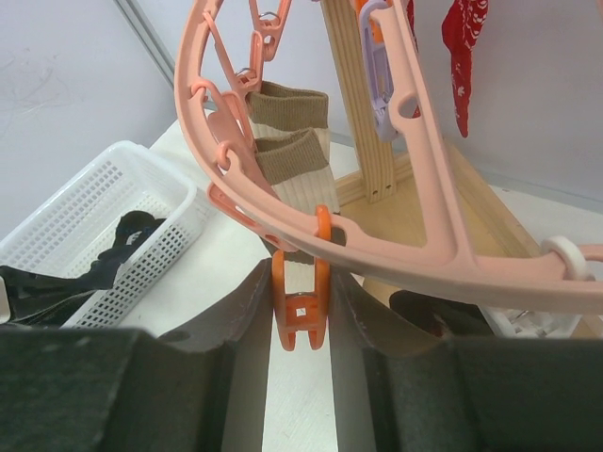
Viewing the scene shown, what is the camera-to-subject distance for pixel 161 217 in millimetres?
670

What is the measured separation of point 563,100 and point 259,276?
0.449 metres

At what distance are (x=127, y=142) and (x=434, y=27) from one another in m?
0.519

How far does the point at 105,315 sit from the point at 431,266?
53.2 centimetres

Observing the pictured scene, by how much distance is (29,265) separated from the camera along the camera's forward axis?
0.626 meters

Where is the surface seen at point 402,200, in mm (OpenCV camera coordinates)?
(135, -40, 561)

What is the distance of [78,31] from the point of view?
68.8 cm

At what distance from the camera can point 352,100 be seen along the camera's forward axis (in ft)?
1.369

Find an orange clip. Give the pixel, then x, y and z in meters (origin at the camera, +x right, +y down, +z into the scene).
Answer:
(301, 315), at (-0.004, 0.032, 0.135)

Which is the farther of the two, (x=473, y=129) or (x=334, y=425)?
(x=473, y=129)

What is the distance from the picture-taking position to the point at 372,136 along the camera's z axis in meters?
0.476

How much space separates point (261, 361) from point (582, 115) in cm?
48.0

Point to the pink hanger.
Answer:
(441,226)

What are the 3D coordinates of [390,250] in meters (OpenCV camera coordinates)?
(0.024, 0.007, 0.116)

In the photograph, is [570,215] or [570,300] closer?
[570,300]

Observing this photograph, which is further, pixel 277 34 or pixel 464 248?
pixel 277 34

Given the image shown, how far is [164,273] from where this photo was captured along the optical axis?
58.7 centimetres

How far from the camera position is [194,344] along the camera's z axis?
0.071 m

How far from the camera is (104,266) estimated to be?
0.487 m
